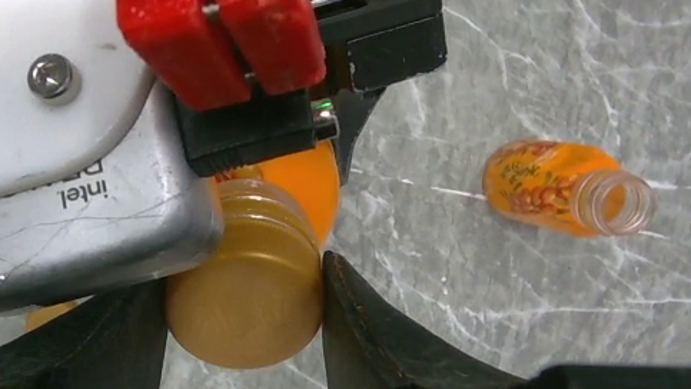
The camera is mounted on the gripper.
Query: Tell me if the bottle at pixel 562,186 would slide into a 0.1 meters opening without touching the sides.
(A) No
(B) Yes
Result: (B)
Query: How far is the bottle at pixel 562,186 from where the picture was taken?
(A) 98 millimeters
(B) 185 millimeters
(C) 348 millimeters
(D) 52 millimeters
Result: (C)
